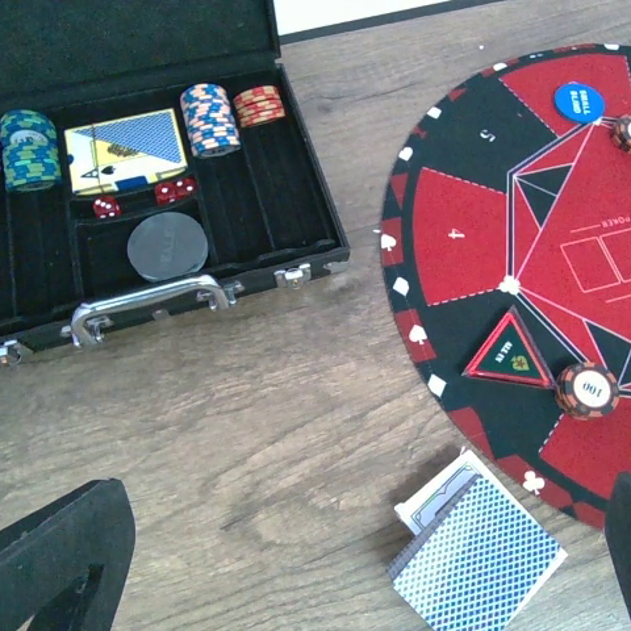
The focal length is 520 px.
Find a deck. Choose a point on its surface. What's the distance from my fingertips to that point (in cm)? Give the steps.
Where the fingertips would meet: pixel (370, 507), depth ≈ 9.5 cm
Deck: pixel (477, 559), depth ≈ 30.2 cm
Forward = object depth − fingertip depth = 30.2 − 9.5 = 20.7 cm
Right of the fingertips ≈ 6.5 cm
Down from the fingertips ≈ 10.6 cm
Distance = √(forward² + right² + down²) = √(20.7² + 6.5² + 10.6²) = 24.1 cm
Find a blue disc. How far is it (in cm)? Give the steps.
Position in the image: (579, 101)
Edges: (554, 103), (604, 103)
Span in pixels = 604 − 554 = 50 px
Real span ≈ 4.9 cm
Distance = focal length × real span ÷ span in pixels = 520 × 4.9 ÷ 50 = 51.0 cm
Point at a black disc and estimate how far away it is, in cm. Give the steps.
Position in the image: (167, 246)
Edges: (127, 257), (205, 235)
Span in pixels = √((205 − 127)² + (257 − 235)²) = 81 px
Real span ≈ 6.1 cm
Distance = focal length × real span ÷ span in pixels = 520 × 6.1 ÷ 81 = 39.2 cm
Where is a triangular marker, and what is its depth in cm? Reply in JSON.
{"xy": [513, 352], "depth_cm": 39.0}
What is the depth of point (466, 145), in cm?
47.0
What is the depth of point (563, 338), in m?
0.400
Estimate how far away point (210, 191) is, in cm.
42.7
